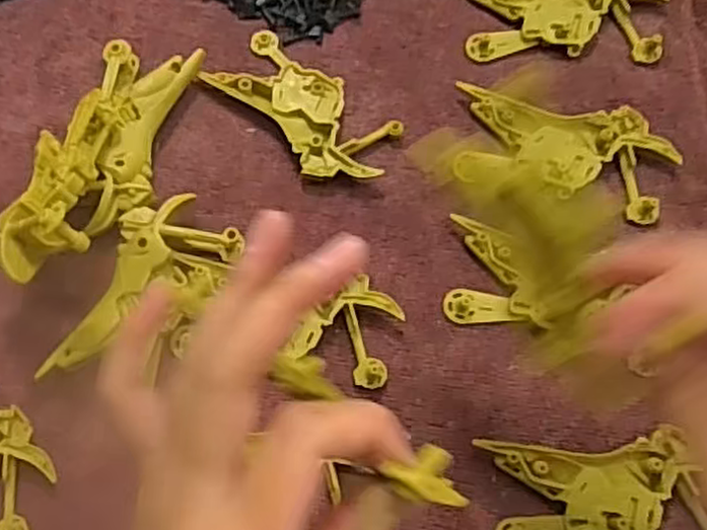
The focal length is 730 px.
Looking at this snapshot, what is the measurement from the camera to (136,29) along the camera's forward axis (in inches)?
14.90

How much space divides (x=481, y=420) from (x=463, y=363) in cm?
2.7

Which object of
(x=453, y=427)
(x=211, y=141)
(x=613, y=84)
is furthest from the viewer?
(x=613, y=84)

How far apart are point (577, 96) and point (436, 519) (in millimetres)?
221

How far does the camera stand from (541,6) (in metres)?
0.402

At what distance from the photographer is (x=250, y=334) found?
0.174 m

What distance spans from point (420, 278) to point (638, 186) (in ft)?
0.375

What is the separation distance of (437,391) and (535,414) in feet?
0.141

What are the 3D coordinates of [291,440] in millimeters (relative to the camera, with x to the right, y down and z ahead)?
(-16, 43, 176)

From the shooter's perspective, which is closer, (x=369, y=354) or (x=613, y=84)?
(x=369, y=354)

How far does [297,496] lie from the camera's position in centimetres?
17.4

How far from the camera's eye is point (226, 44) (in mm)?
379

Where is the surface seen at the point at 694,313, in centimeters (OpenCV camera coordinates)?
(8.7, 1.3, 20.7)

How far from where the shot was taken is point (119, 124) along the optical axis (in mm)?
339

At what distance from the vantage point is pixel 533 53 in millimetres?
399

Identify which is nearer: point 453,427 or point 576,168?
point 453,427

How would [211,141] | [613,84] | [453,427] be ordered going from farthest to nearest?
[613,84], [211,141], [453,427]

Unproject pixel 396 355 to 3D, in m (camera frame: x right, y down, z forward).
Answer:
(0.017, 0.042, 0.339)

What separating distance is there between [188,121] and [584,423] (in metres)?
0.234

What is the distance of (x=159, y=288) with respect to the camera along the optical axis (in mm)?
211

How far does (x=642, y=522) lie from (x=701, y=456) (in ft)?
0.379

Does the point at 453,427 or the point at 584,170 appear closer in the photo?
the point at 453,427

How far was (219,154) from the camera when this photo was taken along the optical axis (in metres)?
0.360
